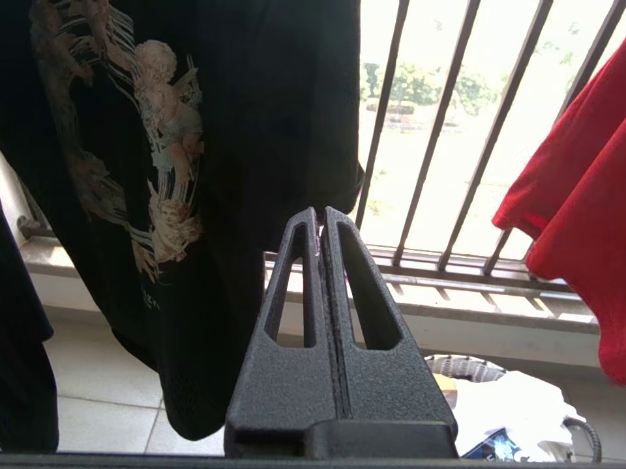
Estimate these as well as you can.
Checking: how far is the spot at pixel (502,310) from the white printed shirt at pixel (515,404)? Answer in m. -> 0.387
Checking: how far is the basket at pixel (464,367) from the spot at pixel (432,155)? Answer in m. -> 0.533
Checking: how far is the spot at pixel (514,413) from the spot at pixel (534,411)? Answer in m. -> 0.040
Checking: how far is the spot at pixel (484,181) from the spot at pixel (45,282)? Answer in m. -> 1.333
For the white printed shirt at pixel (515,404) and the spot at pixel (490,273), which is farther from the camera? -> spot at pixel (490,273)
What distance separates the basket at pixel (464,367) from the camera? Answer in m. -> 1.034
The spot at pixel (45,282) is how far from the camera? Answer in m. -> 1.268
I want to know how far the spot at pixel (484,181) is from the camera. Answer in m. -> 1.162
